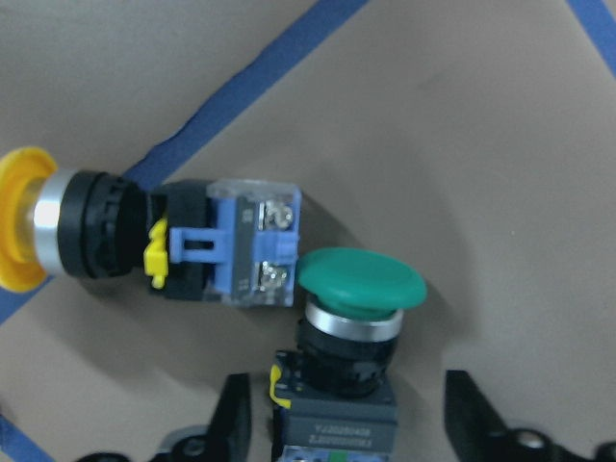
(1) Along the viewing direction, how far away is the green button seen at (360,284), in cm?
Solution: Depth: 11.8 centimetres.
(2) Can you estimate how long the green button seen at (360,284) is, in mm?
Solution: 36 millimetres or so.
